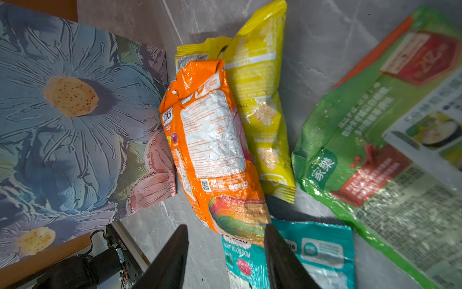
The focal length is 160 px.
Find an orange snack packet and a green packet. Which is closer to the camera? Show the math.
Orange snack packet: at (201, 121), depth ≈ 13.3 cm
Green packet: at (377, 154), depth ≈ 10.8 cm
Compare the depths: 10.8 < 13.3
Closer: green packet
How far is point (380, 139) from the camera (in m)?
0.106
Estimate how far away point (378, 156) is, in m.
0.108
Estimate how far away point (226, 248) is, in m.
0.186
